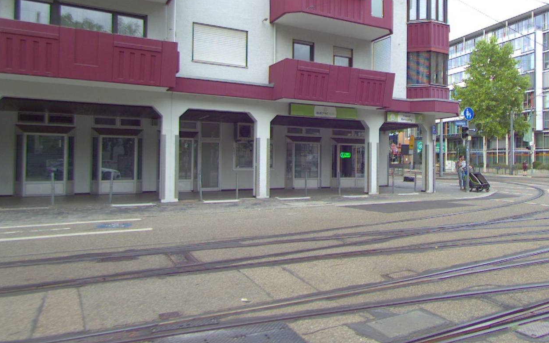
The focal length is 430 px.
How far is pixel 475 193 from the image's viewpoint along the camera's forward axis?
15.8 metres

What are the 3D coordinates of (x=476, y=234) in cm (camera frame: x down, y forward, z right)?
(111, 764, 368)

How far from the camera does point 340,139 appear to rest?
2151 centimetres

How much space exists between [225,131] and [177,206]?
7251mm

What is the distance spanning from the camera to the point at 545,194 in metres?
15.2

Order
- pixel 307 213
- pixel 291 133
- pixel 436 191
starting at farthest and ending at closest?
1. pixel 291 133
2. pixel 436 191
3. pixel 307 213

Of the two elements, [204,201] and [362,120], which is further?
[362,120]

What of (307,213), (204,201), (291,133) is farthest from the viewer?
(291,133)

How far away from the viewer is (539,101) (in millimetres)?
67397

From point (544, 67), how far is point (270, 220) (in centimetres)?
7384

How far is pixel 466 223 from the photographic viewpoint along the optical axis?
29.1ft

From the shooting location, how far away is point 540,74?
219 ft

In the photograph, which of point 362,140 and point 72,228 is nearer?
point 72,228

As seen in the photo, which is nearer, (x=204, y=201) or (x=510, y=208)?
(x=510, y=208)

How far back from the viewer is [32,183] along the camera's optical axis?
1619 cm

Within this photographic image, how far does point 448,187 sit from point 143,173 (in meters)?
13.1

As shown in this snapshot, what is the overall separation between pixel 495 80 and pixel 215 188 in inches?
1552

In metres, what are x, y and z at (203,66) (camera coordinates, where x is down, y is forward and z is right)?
(-3.40, 14.73, -2.35)

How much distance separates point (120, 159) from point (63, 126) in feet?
7.39

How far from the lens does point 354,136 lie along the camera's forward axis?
21.9 meters

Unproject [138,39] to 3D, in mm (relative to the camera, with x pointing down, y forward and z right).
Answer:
(-3568, 12460, -3768)

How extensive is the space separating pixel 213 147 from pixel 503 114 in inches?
1583

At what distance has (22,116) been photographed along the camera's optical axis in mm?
16230
